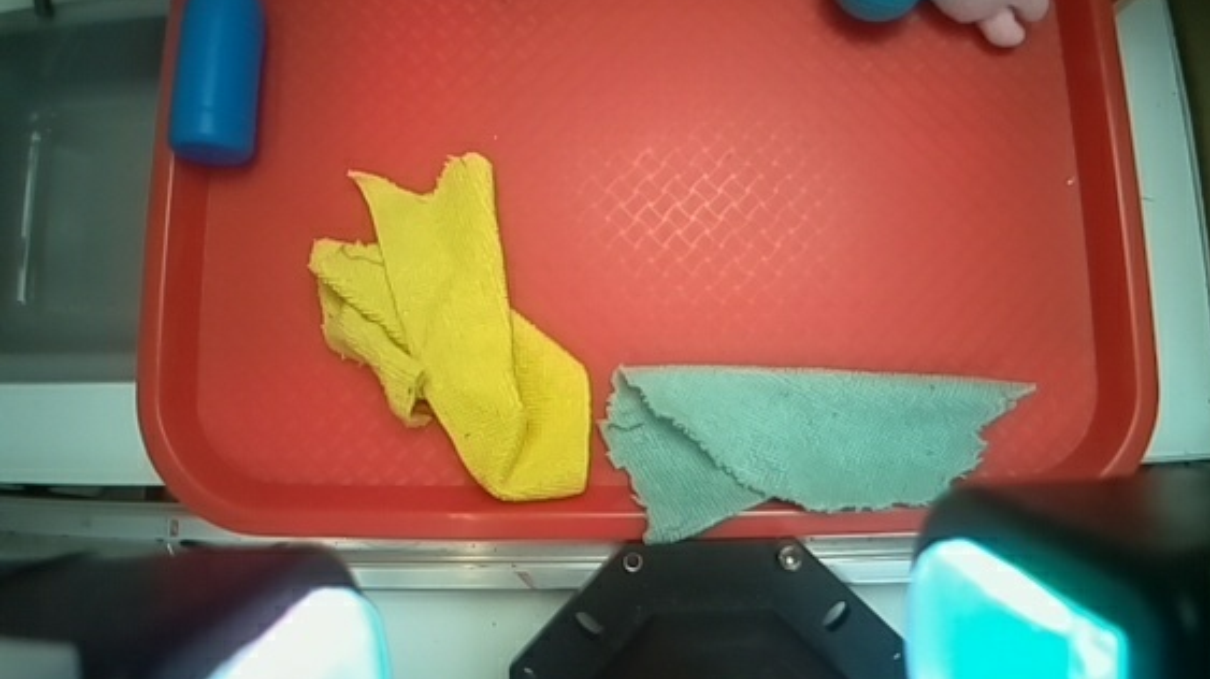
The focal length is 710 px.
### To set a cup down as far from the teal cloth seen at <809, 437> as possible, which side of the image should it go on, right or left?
left

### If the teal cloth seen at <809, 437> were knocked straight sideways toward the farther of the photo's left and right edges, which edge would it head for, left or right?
left

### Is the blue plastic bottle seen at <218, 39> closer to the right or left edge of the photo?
left

